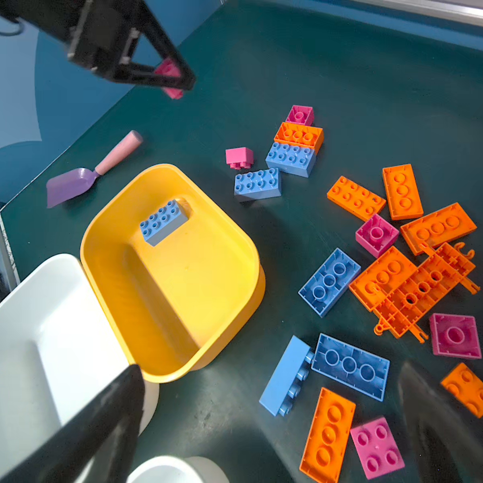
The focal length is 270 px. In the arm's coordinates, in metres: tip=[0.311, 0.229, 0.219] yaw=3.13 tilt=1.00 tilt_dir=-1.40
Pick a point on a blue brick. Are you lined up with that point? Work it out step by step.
Blue brick: at (326, 285)
Where the gripper would land if lowered vertically: (318, 382)
Offset right in the picture ≈ 0.019 m
Offset up in the picture ≈ 0.082 m
Picture right, in the arm's axes = (cos(yaw), sin(yaw)) = (cos(3.13), sin(3.13)) = (-1.000, 0.012)
Picture up, in the arm's axes = (-sin(yaw), cos(yaw)) = (-0.012, -1.000)
Move = offset right * picture right + offset up * picture up = 0.019 * (-1.000, 0.012) + 0.082 * (-0.012, -1.000) = (-0.020, -0.082) m
Goal = tip + move = (0.311, 0.229) + (-0.020, -0.082) = (0.291, 0.147) m
Distance to move = sqrt((-0.020)^2 + (-0.082)^2) = 0.084 m
Lined up (within 0.02 m)? 0.084 >= 0.02, so no
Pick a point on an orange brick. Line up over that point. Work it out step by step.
Orange brick: at (321, 460)
Where the gripper would land if lowered vertically: (318, 382)
Offset right in the picture ≈ -0.002 m
Offset up in the picture ≈ -0.055 m
Picture right, in the arm's axes = (cos(yaw), sin(yaw)) = (cos(3.13), sin(3.13)) = (-1.000, 0.012)
Picture up, in the arm's axes = (-sin(yaw), cos(yaw)) = (-0.012, -1.000)
Move = offset right * picture right + offset up * picture up = -0.002 * (-1.000, 0.012) + (-0.055) * (-0.012, -1.000) = (0.003, 0.055) m
Goal = tip + move = (0.311, 0.229) + (0.003, 0.055) = (0.314, 0.284) m
Distance to move = sqrt(0.003^2 + 0.055^2) = 0.055 m
Lined up before moving (within 0.02 m)? 0.055 >= 0.02, so no
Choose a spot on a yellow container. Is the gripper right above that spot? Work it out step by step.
Yellow container: at (179, 292)
Where the gripper would land if lowered vertically: (318, 382)
Offset right in the picture ≈ -0.170 m
Offset up in the picture ≈ 0.098 m
Picture right, in the arm's axes = (cos(yaw), sin(yaw)) = (cos(3.13), sin(3.13)) = (-1.000, 0.012)
Picture up, in the arm's axes = (-sin(yaw), cos(yaw)) = (-0.012, -1.000)
Move = offset right * picture right + offset up * picture up = -0.170 * (-1.000, 0.012) + 0.098 * (-0.012, -1.000) = (0.169, -0.100) m
Goal = tip + move = (0.311, 0.229) + (0.169, -0.100) = (0.480, 0.129) m
Distance to move = sqrt(0.169^2 + (-0.100)^2) = 0.196 m
Lined up (within 0.02 m)? 0.196 >= 0.02, so no
